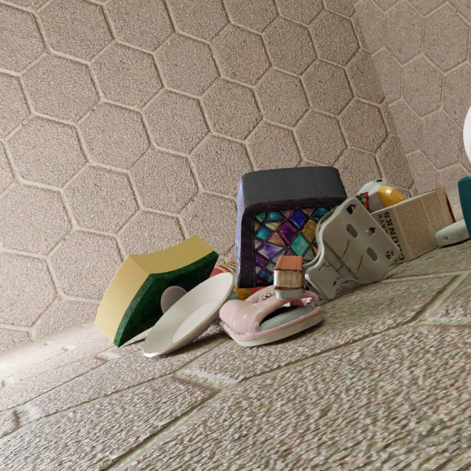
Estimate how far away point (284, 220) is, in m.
0.950
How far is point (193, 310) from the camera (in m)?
0.952
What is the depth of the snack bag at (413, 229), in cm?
109.5
